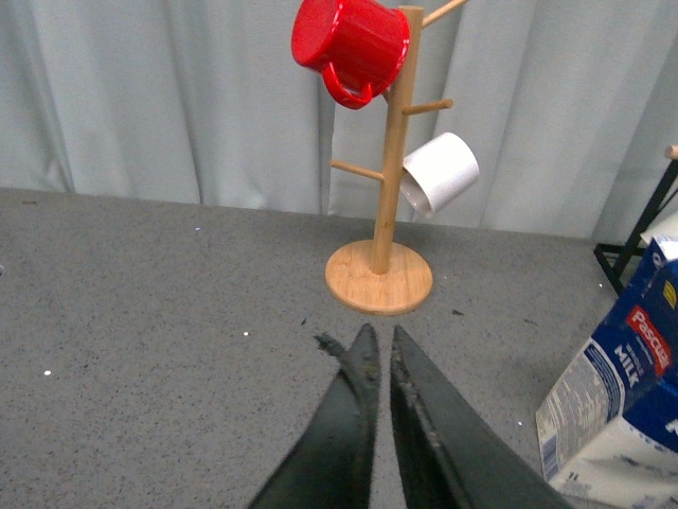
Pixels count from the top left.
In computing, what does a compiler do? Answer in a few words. Translates source code into machine code
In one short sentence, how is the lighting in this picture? The scene is lit evenly and is bright enough to see clearly.
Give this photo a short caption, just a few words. Mugs on a wooden stand
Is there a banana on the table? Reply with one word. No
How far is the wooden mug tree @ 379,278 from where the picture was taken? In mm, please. 508
